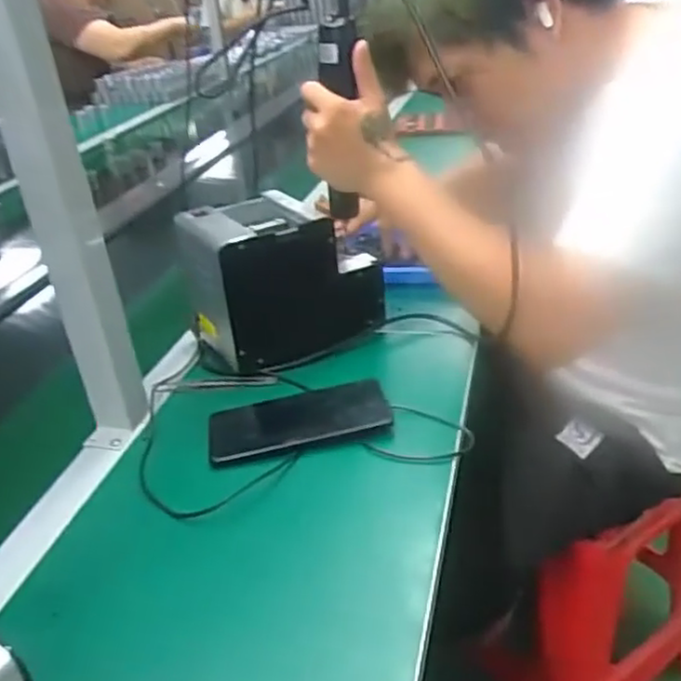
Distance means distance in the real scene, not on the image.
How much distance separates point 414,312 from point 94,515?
1.392ft

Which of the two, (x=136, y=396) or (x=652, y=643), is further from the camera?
(x=652, y=643)

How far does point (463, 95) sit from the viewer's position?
758mm

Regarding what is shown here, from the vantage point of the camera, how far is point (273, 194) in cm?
78.7

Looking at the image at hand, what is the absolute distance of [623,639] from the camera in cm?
119.7

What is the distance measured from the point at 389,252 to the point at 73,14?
2.05 meters

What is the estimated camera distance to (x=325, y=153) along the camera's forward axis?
0.71m

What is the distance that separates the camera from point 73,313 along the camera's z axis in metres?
0.61

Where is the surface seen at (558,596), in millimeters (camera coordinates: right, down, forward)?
(308, 362, 1000)

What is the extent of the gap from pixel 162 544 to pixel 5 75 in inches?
14.56

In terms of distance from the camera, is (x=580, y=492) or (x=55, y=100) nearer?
(x=55, y=100)

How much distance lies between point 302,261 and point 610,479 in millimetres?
441

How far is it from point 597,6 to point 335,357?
18.14 inches

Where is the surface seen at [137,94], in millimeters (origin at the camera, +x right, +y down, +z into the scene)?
(-711, -861, 2479)

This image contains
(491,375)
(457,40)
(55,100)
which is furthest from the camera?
(491,375)

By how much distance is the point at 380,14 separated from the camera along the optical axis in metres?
0.78

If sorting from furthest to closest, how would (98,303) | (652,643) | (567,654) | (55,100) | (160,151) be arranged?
(160,151)
(652,643)
(567,654)
(98,303)
(55,100)

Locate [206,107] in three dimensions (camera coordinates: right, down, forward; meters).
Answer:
(-0.467, -0.816, 2.481)

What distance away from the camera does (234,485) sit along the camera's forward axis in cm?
60.7

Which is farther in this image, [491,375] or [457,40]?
[491,375]

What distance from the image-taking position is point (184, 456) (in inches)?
24.90

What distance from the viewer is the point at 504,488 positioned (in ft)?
2.77

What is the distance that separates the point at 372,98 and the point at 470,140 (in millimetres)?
137
